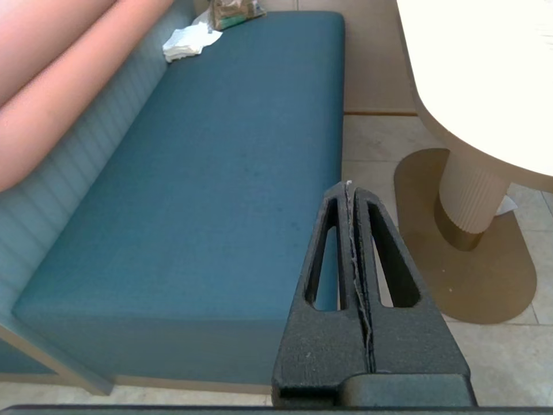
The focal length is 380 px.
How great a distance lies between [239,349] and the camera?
0.637 metres

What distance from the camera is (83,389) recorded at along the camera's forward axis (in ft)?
2.773

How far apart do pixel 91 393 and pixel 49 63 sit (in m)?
0.696

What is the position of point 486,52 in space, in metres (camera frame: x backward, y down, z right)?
(-0.463, -0.202, 0.272)

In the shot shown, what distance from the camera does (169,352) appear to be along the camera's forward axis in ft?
2.237

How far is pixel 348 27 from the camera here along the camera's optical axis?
140.8 centimetres

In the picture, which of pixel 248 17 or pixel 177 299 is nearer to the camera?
pixel 177 299

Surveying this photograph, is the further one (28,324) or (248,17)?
(248,17)

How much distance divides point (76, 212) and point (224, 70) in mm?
558

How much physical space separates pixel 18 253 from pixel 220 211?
317 mm

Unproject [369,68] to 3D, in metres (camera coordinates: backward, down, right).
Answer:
(-1.510, -0.569, 0.381)

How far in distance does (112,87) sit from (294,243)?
0.572m

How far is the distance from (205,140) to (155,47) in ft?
1.337

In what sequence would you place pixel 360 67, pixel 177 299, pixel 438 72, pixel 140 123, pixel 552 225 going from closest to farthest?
pixel 438 72
pixel 177 299
pixel 140 123
pixel 552 225
pixel 360 67

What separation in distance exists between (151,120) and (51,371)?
0.605m

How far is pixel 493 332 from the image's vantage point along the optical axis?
95.4 cm

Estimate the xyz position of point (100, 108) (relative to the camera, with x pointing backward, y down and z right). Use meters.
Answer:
(-0.837, -0.210, -0.371)

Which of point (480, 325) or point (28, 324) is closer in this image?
point (28, 324)

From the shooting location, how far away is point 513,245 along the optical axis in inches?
42.74

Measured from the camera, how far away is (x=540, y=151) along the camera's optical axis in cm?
33.0

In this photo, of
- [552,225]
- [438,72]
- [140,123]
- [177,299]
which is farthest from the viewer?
[552,225]

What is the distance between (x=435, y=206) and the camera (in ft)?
3.961

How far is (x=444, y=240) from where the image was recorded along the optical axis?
1.124 metres
